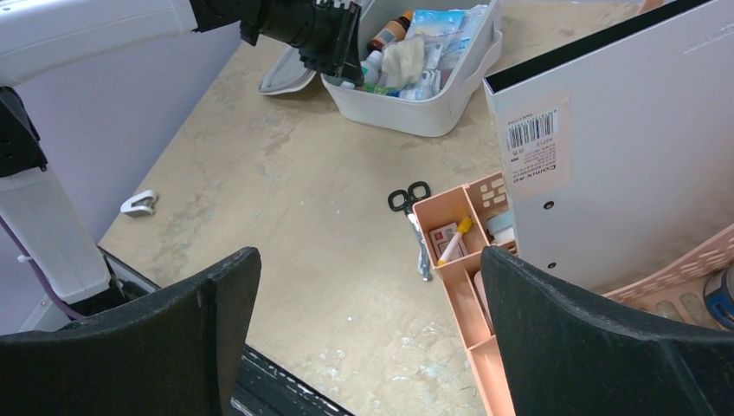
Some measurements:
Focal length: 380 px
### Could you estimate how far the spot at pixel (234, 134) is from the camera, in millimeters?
Approx. 752 mm.

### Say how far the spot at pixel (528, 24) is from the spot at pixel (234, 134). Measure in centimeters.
Approx. 57 cm.

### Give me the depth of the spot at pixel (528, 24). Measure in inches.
Approx. 24 in.

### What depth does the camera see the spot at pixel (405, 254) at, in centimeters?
Approx. 51 cm.

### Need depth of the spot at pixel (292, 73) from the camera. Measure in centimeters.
Approx. 67 cm.

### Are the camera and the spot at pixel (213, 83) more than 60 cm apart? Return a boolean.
True

